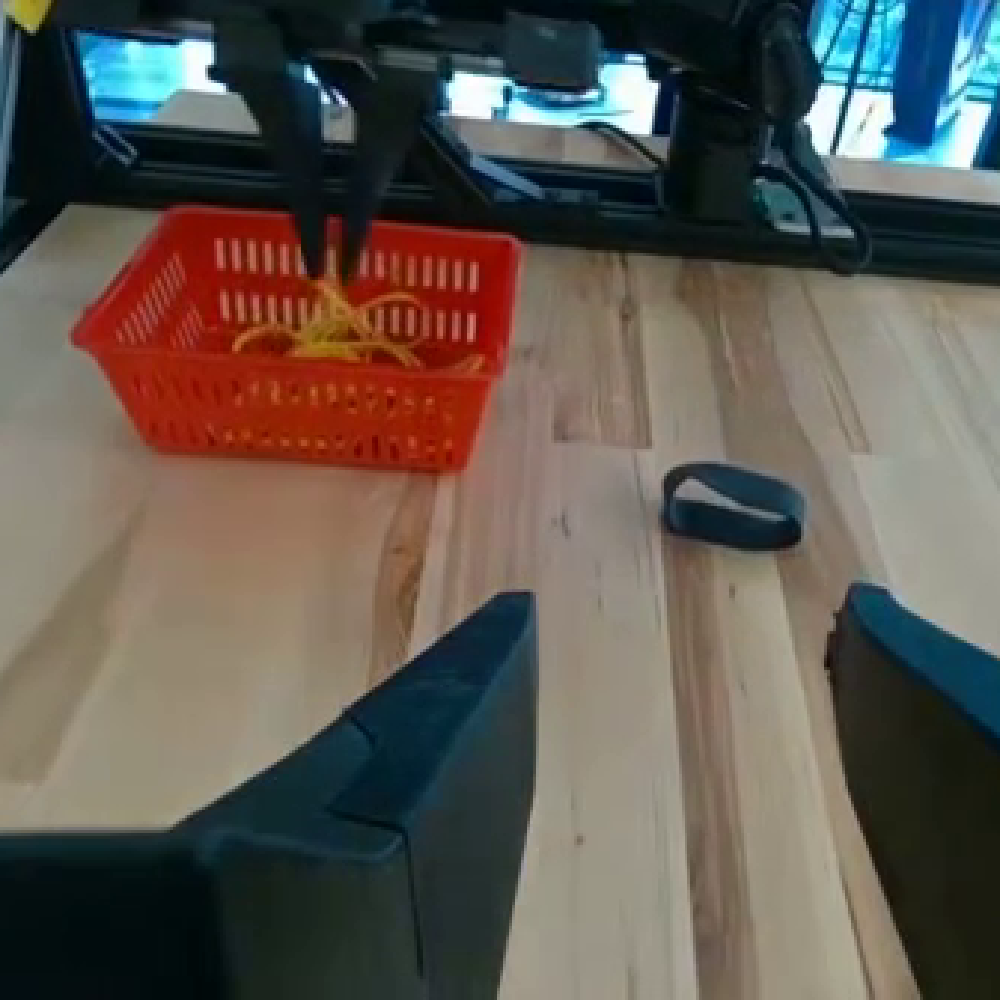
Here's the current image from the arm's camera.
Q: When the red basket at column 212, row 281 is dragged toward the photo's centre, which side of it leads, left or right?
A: Right.
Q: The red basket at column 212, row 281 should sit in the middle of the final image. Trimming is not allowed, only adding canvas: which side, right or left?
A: Left.
